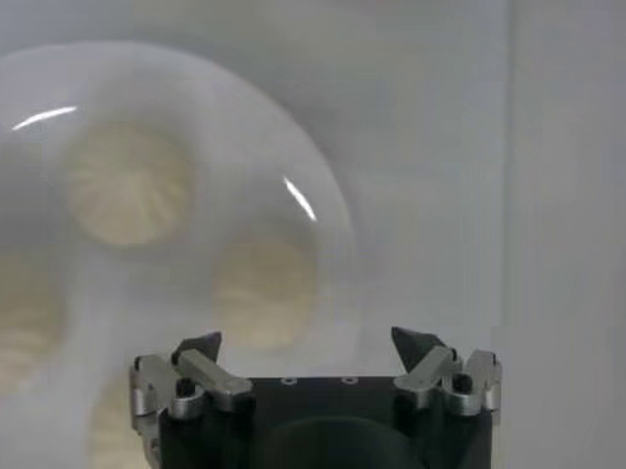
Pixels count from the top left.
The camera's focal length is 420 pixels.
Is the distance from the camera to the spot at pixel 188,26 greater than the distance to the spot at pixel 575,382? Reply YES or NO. NO
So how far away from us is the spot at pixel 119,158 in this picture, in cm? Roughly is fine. Estimated at 27 centimeters.
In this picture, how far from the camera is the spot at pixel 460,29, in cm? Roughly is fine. Looks like 42 centimeters.
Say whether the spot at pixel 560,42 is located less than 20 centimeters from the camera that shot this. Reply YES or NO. NO
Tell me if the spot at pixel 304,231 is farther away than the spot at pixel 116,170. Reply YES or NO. YES
